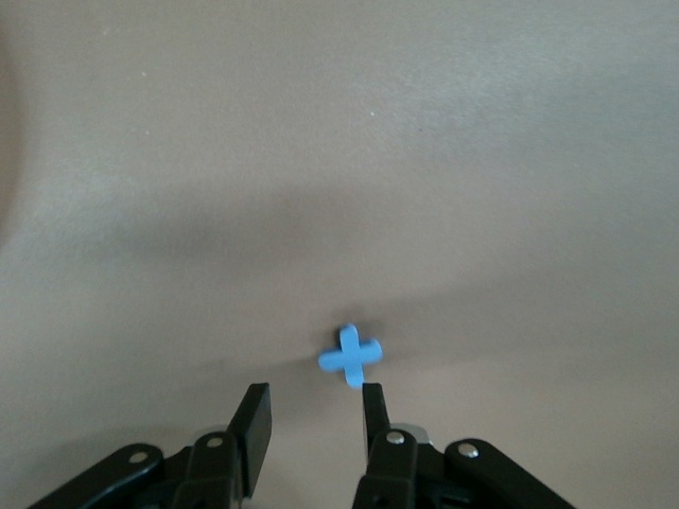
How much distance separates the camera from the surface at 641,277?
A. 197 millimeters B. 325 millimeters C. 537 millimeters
A
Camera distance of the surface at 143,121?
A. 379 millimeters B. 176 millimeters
B
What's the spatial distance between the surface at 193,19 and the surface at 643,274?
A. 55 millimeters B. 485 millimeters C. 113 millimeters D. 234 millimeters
D
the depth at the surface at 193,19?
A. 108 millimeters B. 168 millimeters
B
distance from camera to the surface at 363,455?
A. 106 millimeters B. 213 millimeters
B
